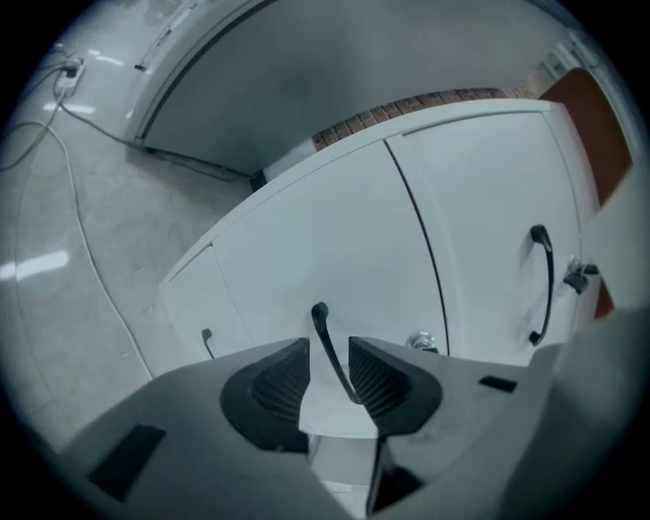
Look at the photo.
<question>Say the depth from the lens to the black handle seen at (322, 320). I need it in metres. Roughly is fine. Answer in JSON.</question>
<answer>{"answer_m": 0.11}</answer>
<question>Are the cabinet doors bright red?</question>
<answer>No, they're white.</answer>
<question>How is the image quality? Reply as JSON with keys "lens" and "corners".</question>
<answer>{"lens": "fisheye distortion", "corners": "dark"}</answer>
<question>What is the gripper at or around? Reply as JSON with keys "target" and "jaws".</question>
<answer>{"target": "black cabinet handle", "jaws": "open"}</answer>
